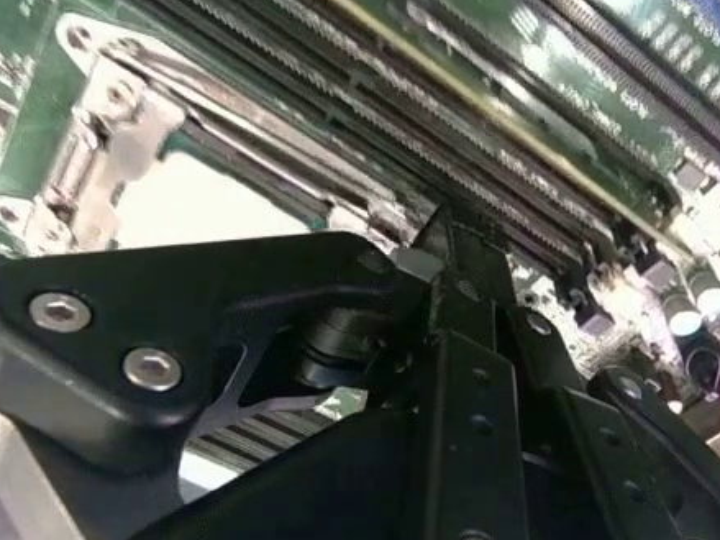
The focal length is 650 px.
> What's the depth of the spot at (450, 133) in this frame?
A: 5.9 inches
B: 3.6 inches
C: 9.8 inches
A
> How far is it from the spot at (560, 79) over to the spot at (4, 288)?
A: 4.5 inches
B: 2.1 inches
A
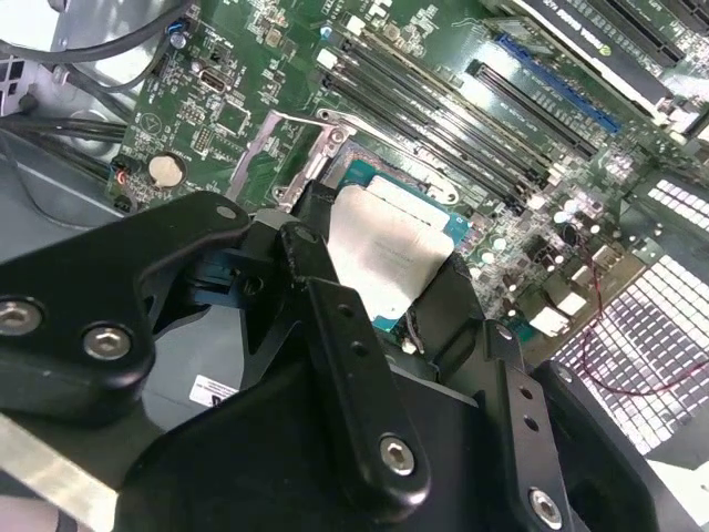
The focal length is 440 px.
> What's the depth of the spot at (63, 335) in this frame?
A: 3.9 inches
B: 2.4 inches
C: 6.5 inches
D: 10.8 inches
B
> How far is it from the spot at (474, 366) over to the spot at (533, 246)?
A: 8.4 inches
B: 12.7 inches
A
